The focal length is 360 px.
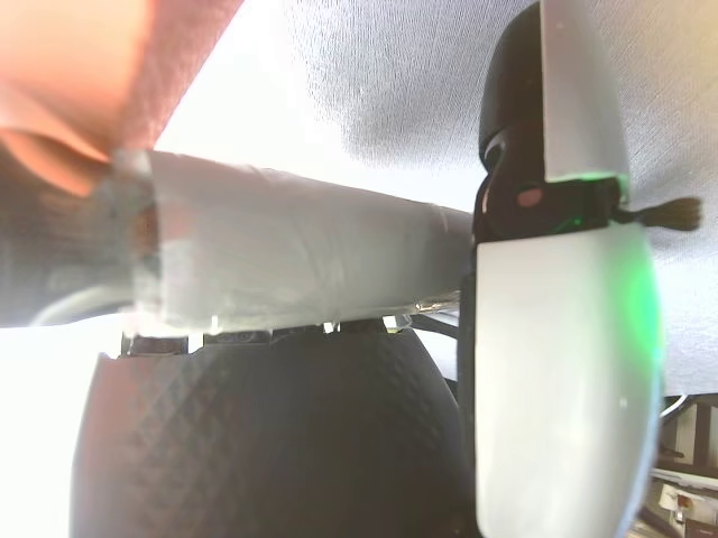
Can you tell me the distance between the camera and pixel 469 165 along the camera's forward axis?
0.160 m

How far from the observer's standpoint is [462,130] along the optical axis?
0.473 ft
